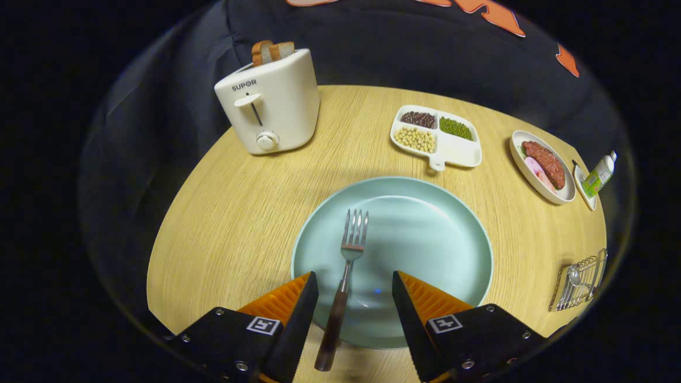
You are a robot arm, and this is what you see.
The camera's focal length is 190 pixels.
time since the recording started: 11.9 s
How far from the camera would you say the white toaster near <269, 105> is? Answer: ~0.224 m
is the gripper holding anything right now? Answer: doesn't look like it, the jaws are open
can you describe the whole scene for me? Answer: a gripper with black and orange fingers is reaching over a light wooden table set with kitchen items. a fork with a dark handle rests on a pale blue-green plate in the middle, with a white toaster behind it to the left. further back and to the right are dishes of food, a small bottle and a wire rack, with dark fabric behind the table.
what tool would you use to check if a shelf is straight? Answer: a spirit level
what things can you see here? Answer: there's a toaster with bread in it, a round plate, a fork, a divided dish of beans, a dish with meat, a small bottle and a metal wire rack on a wooden table.
What depth would a depth sensor at the camera report for the fork near <343, 283>? Answer: ~0.158 m
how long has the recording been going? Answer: it's been going for 11.9 seconds.
